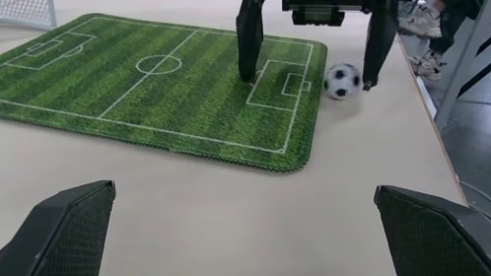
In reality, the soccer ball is 0.02 m wide.
